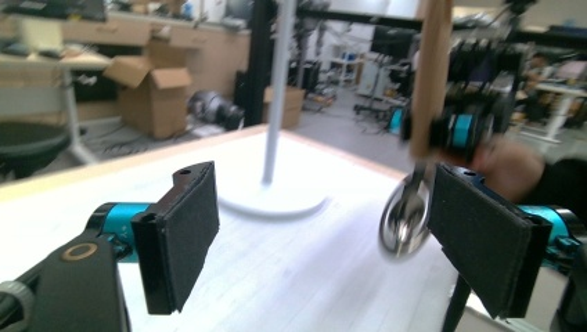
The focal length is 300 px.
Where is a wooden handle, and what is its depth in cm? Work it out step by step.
Pixel: (427, 98)
Edge pixels: (415, 77), (445, 81)
Size in pixels = sqrt((445 - 415)^2 + (81 - 77)^2) = 30 px
Real size ≈ 1.9 cm
Depth = focal length * real size / size in pixels = 300 * 1.9 / 30 = 19.0 cm
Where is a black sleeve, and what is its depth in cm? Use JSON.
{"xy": [560, 190], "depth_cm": 30.3}
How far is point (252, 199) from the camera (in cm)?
46.0
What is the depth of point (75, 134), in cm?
178.5
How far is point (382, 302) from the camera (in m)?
0.329
